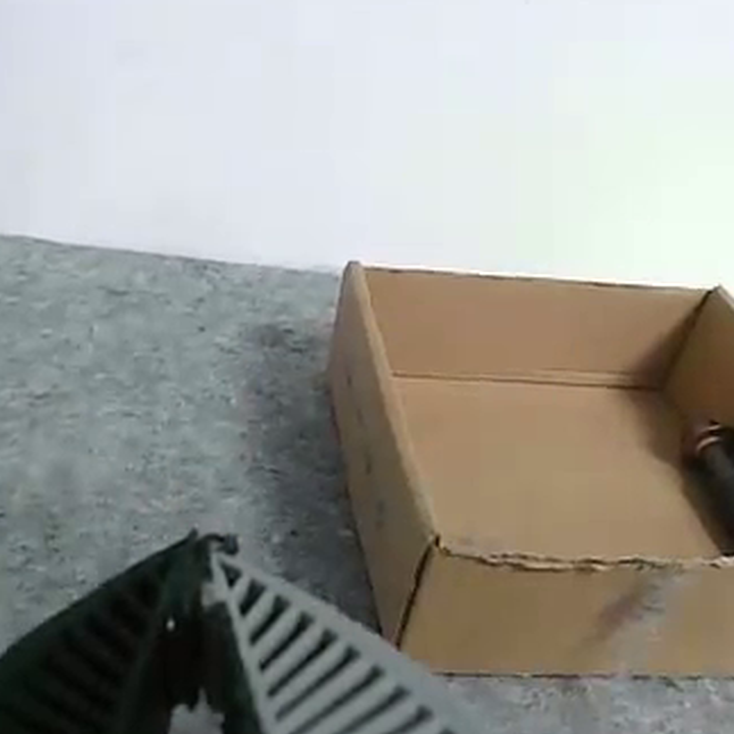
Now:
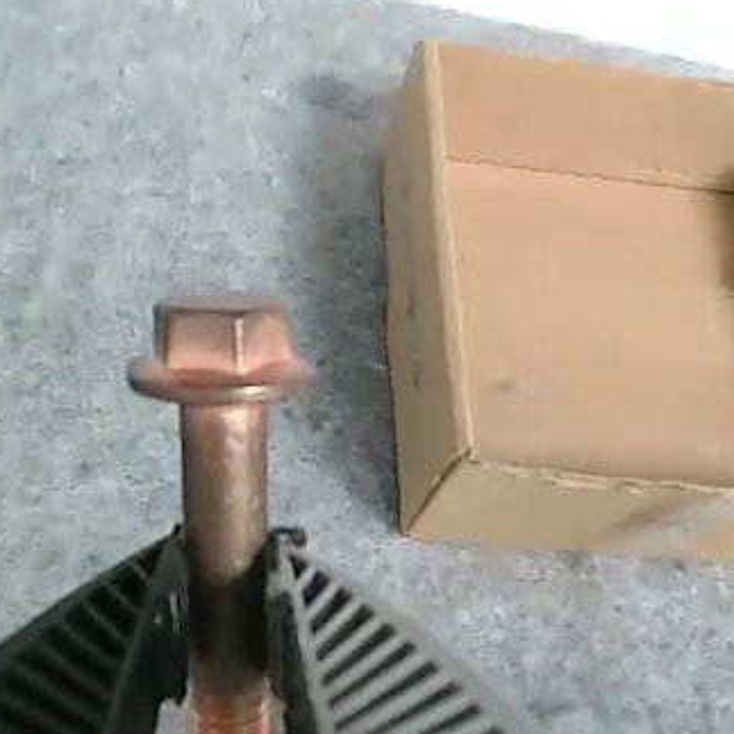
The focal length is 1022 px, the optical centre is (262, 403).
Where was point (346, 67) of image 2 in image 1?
[287, 318]
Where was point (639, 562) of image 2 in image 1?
[629, 681]
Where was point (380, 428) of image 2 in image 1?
[355, 582]
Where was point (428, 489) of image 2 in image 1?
[406, 601]
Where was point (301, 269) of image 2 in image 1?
[265, 463]
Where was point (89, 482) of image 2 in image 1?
hidden
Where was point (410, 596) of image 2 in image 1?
hidden
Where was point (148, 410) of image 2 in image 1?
hidden
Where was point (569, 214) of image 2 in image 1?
[501, 410]
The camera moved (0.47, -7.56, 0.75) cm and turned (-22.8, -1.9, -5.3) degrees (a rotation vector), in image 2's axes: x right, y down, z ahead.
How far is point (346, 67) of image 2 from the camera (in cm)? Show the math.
In image 1: (287, 318)
Lens distortion: small
With the camera's turn undone = (287, 318) rotated by (22.8, 1.9, 5.3) degrees = (356, -125)
Disparity in y = -125 - 67 = -192 px
Pixels from centre = -125 - 403 = -528 px
Depth = (focal length × move down - pixels from centre × move ahead) / disparity = (1022 × (-7.56) - (-528) × 0.75) / (-192) = (-7726.32 - (-396)) / (-192) = -7330.32 / (-192) = 38.2 cm
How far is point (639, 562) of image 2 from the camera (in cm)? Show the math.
In image 1: (629, 681)
Lens distortion: small
With the camera's turn undone = (629, 681) rotated by (22.8, 1.9, 5.3) degrees = (647, 302)
Disparity in y = 302 - 562 = -260 px
Pixels from centre = 302 - 403 = -101 px
Depth = (focal length × move down - pixels from centre × move ahead) / disparity = (1022 × (-7.56) - (-101) × 0.75) / (-260) = (-7726.32 - (-75.75)) / (-260) = -7650.57 / (-260) = 29.4 cm
